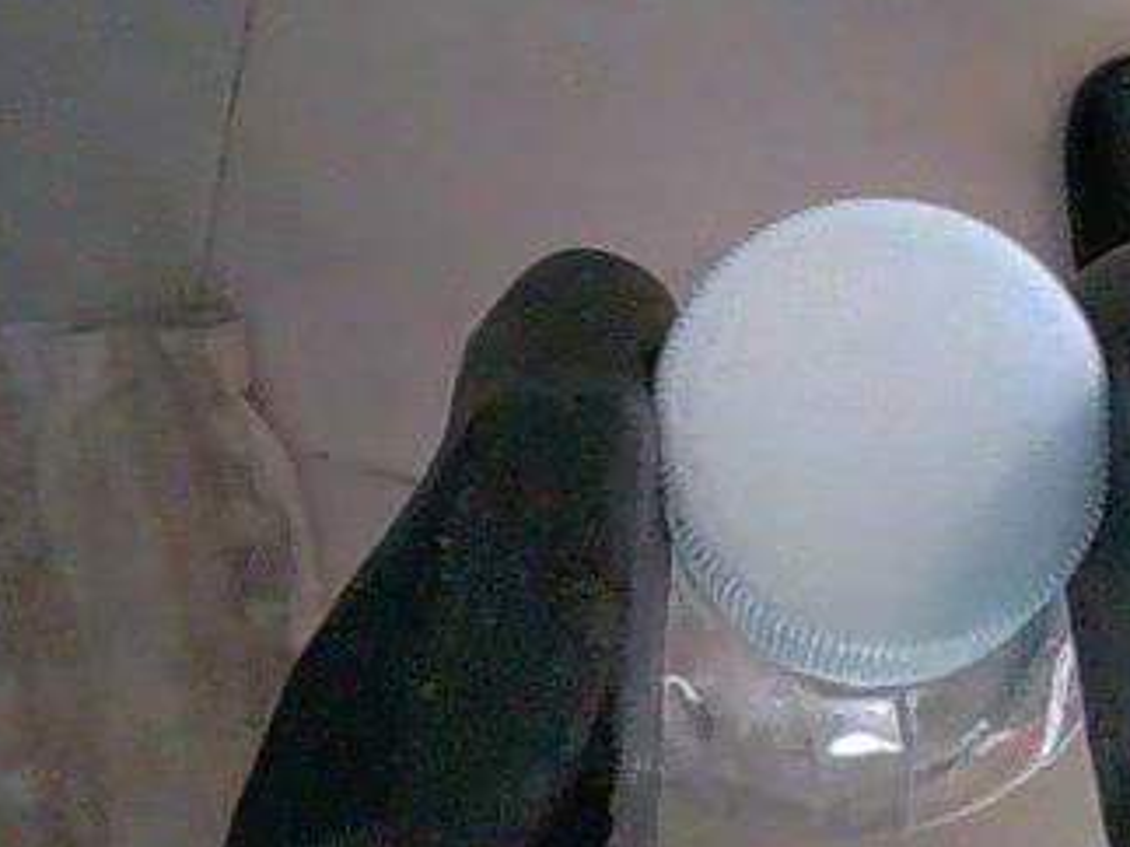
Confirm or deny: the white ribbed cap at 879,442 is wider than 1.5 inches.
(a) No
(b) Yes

a

